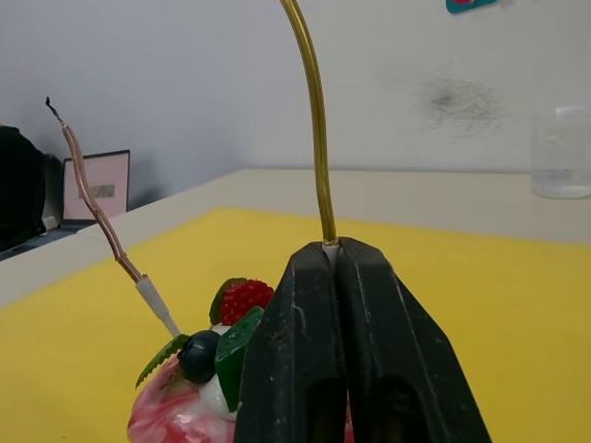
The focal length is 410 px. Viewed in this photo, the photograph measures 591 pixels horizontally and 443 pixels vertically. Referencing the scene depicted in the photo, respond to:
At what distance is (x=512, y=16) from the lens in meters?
0.514

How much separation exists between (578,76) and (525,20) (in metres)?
0.098

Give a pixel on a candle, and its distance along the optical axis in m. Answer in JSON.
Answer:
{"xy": [315, 90], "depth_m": 0.092}

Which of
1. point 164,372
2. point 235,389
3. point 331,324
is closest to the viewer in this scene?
point 331,324

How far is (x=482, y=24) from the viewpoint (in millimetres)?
539

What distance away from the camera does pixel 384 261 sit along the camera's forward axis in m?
0.080

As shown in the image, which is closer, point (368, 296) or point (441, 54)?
point (368, 296)

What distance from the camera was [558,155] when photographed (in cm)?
45.3

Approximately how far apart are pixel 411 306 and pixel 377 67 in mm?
652

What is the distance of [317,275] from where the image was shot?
7.8 cm

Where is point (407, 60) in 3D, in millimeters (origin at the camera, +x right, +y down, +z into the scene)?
(175, -252, 620)

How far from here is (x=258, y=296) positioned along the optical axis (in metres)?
0.133

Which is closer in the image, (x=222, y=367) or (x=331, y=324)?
(x=331, y=324)

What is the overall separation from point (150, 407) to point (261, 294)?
0.154ft

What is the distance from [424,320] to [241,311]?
74 mm

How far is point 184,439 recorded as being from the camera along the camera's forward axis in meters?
0.107

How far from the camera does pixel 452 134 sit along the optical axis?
0.610 m

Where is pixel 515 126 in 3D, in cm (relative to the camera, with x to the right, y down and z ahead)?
(30.7, -13.2, 55.3)
